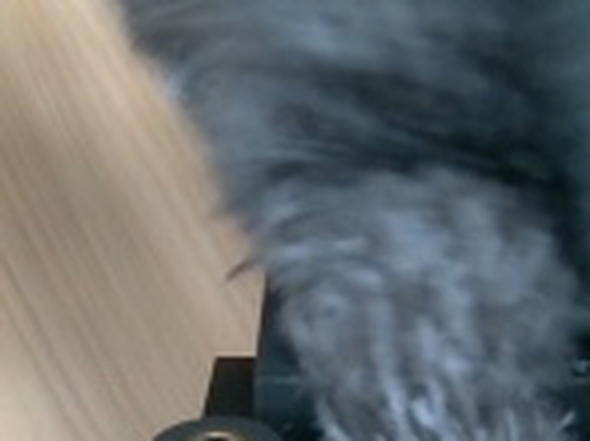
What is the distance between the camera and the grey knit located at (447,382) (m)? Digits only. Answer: 0.072
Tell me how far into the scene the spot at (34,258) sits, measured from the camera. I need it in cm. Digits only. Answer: 20.5
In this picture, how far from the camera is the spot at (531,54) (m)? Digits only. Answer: 0.073
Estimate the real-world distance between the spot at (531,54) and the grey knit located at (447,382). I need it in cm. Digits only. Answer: 2.9
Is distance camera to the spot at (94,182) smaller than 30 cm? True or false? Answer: True.
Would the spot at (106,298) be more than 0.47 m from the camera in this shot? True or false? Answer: False.
